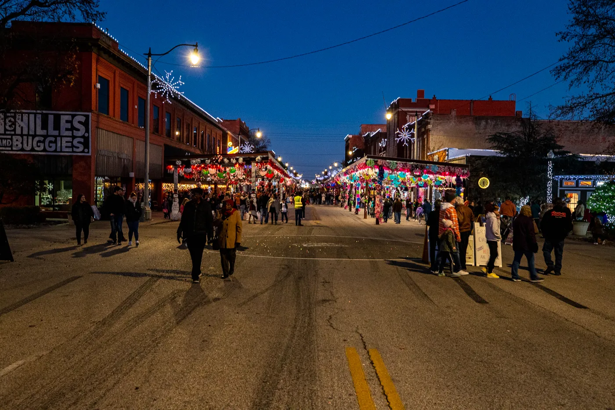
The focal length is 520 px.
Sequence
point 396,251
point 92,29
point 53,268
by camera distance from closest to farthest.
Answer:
point 53,268 < point 396,251 < point 92,29

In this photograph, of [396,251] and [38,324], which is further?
[396,251]

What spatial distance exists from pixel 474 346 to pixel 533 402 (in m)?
1.63

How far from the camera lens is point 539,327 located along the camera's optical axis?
698 centimetres

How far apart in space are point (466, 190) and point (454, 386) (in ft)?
107

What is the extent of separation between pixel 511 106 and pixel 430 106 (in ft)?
27.9

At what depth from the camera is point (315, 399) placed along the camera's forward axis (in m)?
4.33

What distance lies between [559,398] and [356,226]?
78.9 feet

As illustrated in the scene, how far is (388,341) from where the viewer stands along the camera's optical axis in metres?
6.12

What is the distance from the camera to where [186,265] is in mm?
12141

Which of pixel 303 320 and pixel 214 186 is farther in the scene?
pixel 214 186

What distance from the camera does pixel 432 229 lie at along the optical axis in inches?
460

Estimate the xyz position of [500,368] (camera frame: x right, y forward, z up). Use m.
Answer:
(1.93, 5.22, -1.64)

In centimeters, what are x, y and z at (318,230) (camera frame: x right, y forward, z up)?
(52, 2397, -119)

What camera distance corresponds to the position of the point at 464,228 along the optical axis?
11.6 metres

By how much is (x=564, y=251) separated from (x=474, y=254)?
644cm

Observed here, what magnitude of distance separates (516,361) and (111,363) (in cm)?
417

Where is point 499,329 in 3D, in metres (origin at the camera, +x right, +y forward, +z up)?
(2.51, 6.80, -1.62)

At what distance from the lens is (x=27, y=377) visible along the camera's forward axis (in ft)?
15.8

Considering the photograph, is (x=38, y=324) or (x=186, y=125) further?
(x=186, y=125)

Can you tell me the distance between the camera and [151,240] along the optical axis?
18.1m

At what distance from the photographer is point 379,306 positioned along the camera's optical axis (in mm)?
8109

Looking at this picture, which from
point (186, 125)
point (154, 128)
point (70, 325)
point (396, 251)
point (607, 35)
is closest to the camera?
point (70, 325)
